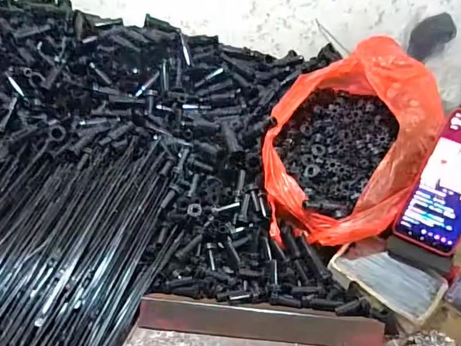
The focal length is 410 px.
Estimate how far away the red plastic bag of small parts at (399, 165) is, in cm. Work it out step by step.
Edges: (359, 41), (358, 241)
Real span ≈ 27.1 cm
Span in the image = √((359 − 358)² + (241 − 41)²) = 200 px
Distance from the camera = focal length × real span ÷ span in the image = 410 × 27.1 ÷ 200 = 55.6 cm
